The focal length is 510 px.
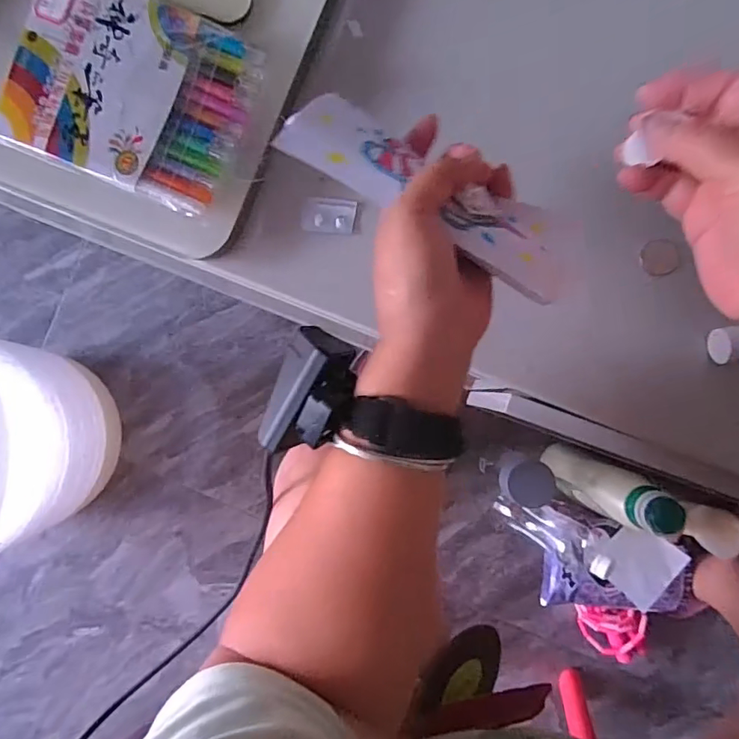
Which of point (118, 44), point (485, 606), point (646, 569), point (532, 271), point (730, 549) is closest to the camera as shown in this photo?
point (532, 271)

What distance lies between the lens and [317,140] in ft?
0.851

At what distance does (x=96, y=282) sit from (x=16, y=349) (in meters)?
0.212

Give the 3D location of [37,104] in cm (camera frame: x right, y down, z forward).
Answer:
(-21.7, -17.3, 33.1)

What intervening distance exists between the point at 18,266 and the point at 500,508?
2.586 ft

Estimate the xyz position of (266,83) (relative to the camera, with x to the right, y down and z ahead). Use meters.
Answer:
(-0.067, -0.187, 0.332)

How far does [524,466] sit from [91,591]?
0.657 m

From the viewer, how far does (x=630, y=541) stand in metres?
0.658

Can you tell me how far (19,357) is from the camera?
570 millimetres

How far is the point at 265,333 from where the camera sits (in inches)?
29.44

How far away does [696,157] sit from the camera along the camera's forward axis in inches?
8.62

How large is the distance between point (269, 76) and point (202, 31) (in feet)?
0.158

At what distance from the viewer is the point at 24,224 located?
2.454ft

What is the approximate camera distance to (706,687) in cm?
67.3

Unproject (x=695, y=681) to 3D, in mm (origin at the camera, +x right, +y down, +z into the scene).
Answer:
(437, 419, 681)

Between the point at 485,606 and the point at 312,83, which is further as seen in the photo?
the point at 485,606

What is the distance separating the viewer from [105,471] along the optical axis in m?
0.708

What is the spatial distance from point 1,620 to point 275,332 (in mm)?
593

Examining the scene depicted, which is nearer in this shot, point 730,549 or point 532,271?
point 532,271

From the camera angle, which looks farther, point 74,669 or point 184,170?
point 74,669

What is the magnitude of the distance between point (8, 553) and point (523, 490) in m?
0.735

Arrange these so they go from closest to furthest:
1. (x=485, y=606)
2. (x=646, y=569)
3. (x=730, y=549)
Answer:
(x=730, y=549) → (x=646, y=569) → (x=485, y=606)

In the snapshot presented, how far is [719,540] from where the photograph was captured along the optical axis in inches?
22.46
